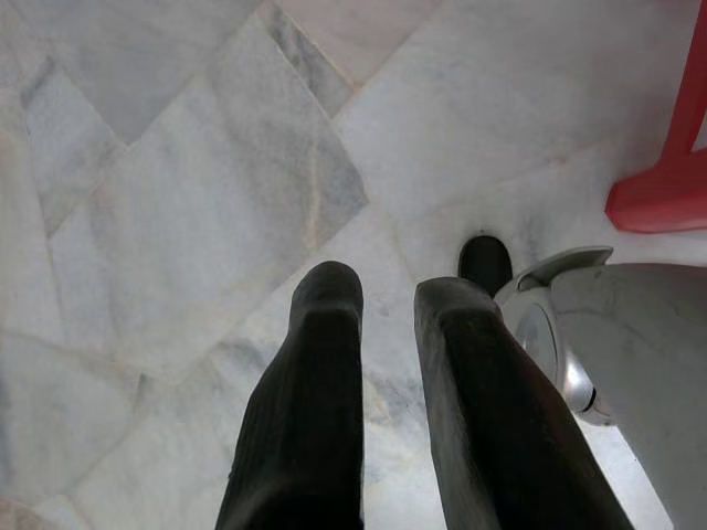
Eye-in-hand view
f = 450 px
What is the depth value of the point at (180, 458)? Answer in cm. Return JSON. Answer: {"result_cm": 73.1}
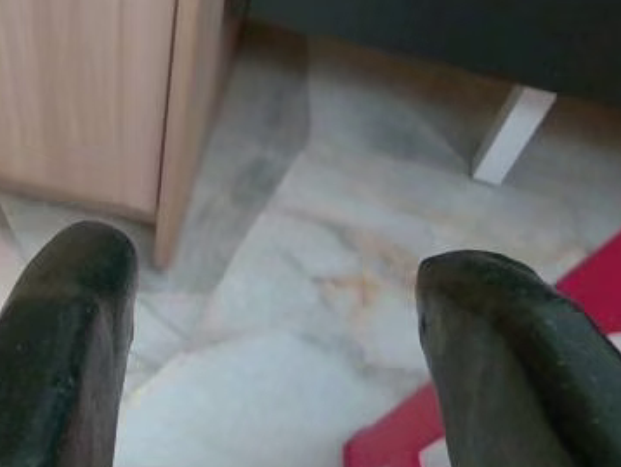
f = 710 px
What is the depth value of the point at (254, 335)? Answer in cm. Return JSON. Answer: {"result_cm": 73.6}
